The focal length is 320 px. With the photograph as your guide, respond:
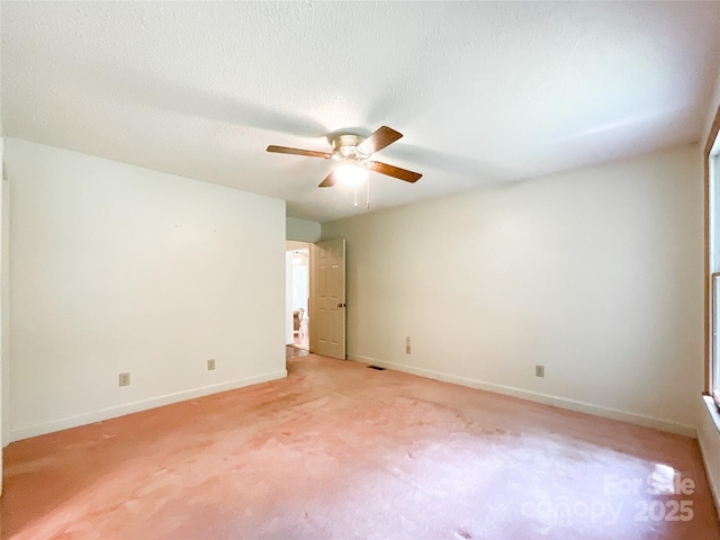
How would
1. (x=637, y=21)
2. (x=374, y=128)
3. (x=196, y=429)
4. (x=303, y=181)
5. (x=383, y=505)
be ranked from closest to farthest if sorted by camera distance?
(x=637, y=21)
(x=383, y=505)
(x=374, y=128)
(x=196, y=429)
(x=303, y=181)

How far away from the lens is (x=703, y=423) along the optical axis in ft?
7.49

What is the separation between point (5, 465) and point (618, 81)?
4545 millimetres

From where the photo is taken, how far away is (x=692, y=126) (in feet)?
7.64

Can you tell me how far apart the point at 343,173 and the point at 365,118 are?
54 centimetres

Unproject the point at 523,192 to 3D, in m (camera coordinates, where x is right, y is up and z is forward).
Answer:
(1.79, 0.84, 3.54)

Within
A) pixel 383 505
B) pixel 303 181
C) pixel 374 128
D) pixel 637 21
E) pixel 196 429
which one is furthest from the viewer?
pixel 303 181

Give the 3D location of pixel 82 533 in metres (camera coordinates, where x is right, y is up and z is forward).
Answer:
(-1.36, -1.29, 1.59)

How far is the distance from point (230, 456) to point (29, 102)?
2665 mm

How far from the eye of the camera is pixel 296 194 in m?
4.04

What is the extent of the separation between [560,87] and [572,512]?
7.75 ft

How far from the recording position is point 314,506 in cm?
178

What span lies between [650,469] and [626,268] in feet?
5.28

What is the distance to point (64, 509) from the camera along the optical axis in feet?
5.79

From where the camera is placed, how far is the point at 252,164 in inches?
122

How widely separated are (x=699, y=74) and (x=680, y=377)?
2.28m

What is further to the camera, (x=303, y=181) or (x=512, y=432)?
(x=303, y=181)

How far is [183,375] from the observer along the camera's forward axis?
11.4 feet

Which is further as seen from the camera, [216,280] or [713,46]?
[216,280]

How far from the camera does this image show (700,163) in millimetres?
2543

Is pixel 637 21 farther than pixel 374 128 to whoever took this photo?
No

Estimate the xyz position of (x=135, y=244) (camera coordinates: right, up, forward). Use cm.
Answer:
(-220, 25, 318)

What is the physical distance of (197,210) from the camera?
143 inches
